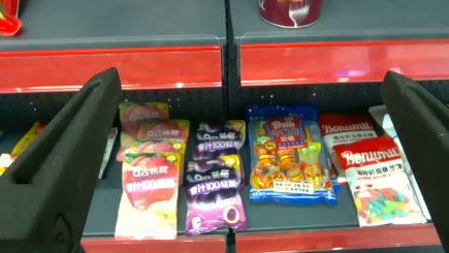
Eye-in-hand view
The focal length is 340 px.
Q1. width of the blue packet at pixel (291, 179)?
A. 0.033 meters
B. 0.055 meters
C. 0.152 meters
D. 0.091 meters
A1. C. 0.152 meters

